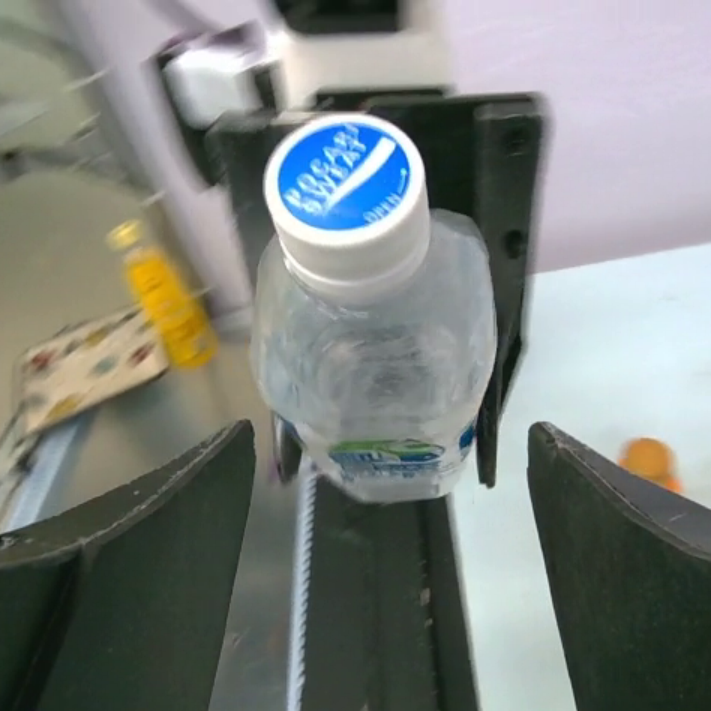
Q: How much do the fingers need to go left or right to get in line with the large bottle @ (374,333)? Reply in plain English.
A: I'd say 0.4 centimetres to the left.
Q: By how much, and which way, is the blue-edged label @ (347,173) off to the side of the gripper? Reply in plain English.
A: It comes to 0.8 centimetres to the left.
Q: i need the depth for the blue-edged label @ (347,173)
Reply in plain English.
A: The camera is 10.7 centimetres from the blue-edged label @ (347,173).
